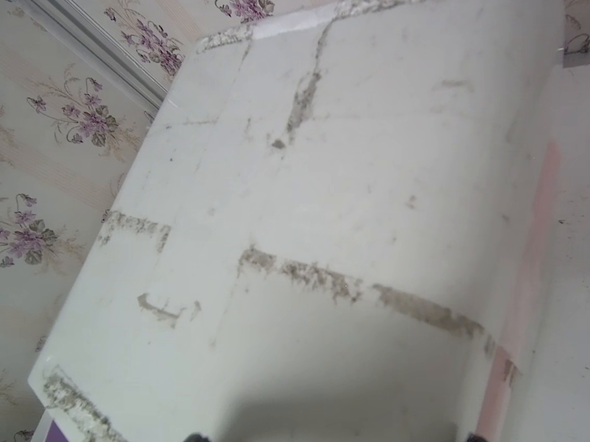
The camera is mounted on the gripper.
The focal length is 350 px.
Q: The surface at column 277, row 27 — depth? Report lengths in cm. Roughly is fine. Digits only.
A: 18
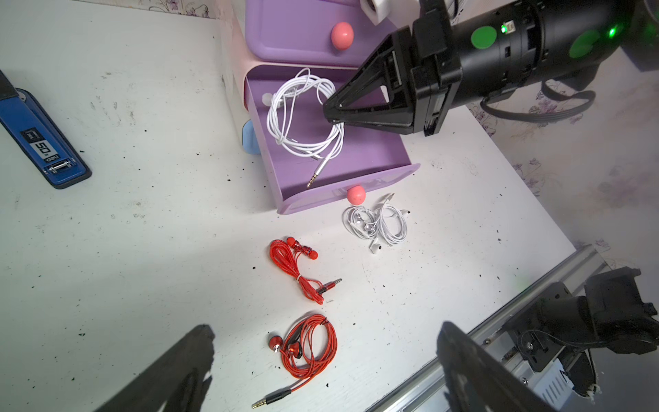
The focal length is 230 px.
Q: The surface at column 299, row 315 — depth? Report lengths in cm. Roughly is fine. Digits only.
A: 29
